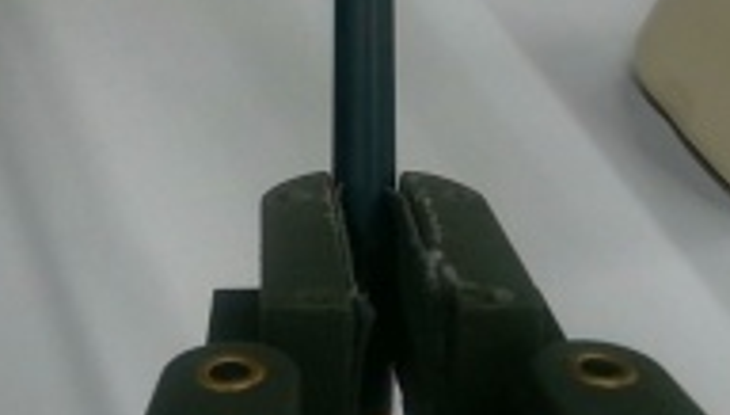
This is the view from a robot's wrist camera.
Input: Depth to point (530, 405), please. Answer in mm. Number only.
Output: 74
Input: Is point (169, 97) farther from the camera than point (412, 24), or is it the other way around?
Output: point (412, 24)
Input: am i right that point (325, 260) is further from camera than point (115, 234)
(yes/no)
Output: No
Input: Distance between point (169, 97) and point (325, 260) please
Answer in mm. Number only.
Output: 173
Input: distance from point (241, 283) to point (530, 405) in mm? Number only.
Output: 152
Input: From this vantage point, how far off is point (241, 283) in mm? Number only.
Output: 219
